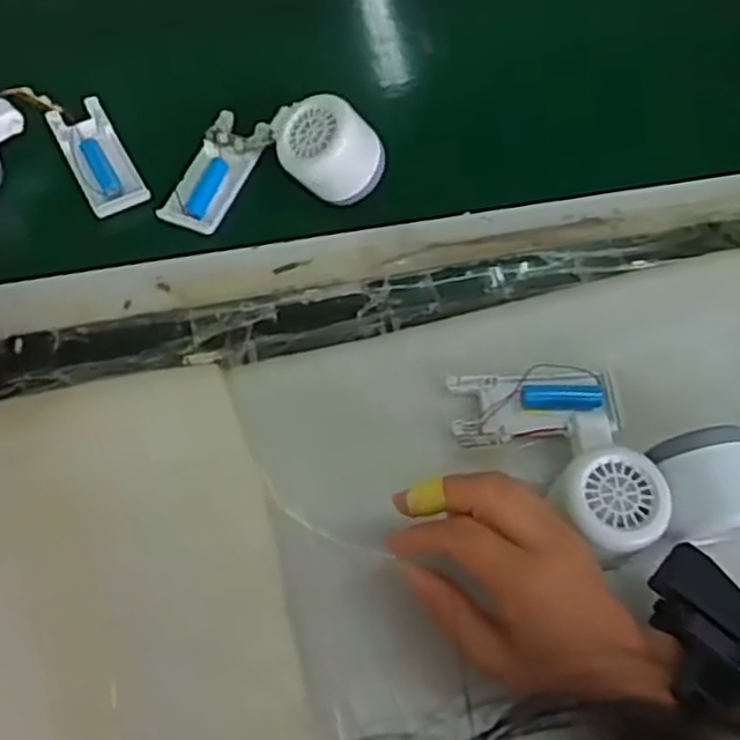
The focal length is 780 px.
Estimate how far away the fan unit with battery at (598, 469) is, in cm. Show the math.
Edge pixels: (449, 376), (659, 539)
Real size ≈ 15.3 cm
Apparent size = √((659 − 449)² + (539 − 376)²) = 266 px
Depth = focal length × real size ÷ apparent size = 780 × 15.3 ÷ 266 = 44.9 cm
